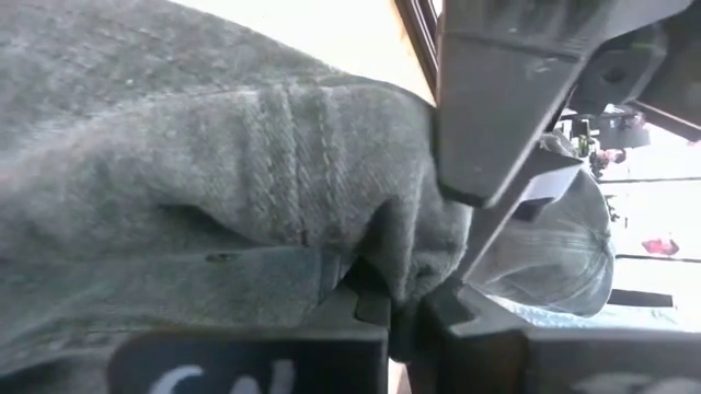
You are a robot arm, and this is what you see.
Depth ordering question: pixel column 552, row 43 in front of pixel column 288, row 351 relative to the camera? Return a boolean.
false
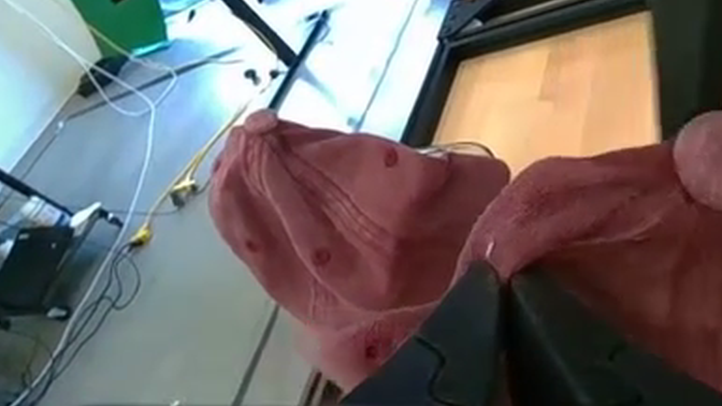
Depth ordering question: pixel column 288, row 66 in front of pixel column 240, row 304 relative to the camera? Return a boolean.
false
